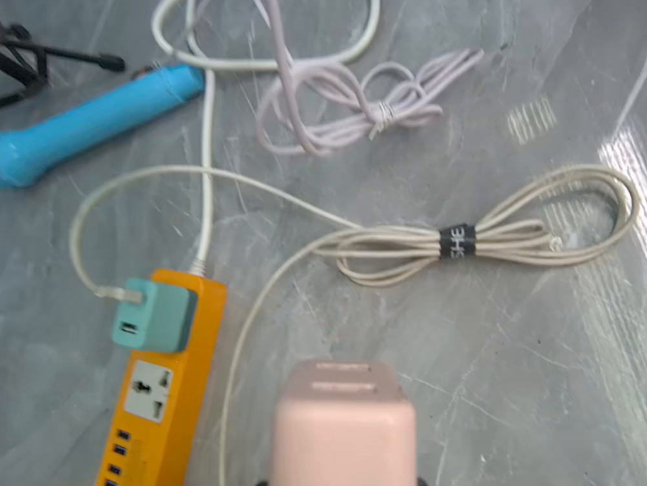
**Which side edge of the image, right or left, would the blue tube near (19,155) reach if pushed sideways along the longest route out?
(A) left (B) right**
B

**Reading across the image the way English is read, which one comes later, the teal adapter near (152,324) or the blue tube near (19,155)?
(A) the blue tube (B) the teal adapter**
B

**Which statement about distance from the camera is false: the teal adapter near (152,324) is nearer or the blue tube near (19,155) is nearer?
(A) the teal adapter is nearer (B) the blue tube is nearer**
B

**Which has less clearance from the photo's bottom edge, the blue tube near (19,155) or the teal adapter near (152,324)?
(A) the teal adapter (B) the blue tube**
A

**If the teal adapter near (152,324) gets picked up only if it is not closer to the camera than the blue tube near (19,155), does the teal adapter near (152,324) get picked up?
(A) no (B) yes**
A

